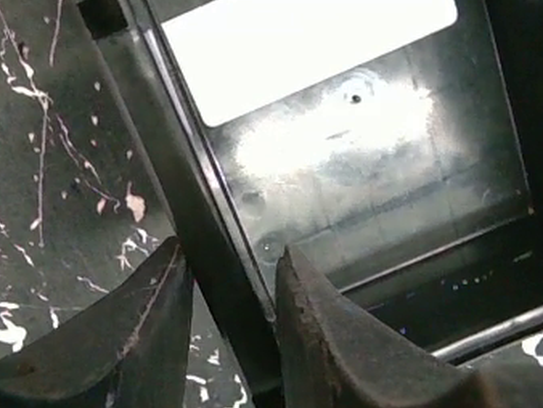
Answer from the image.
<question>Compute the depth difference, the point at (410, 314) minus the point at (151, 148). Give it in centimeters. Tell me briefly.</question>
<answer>7.3 cm behind.</answer>
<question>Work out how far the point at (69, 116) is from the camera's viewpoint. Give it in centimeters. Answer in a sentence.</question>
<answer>It's 18.7 cm away.</answer>
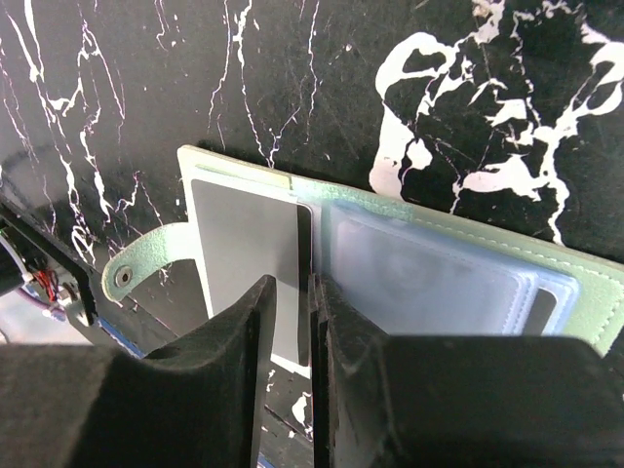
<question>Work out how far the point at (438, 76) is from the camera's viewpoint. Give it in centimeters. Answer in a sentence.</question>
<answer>It's 9.7 cm away.</answer>
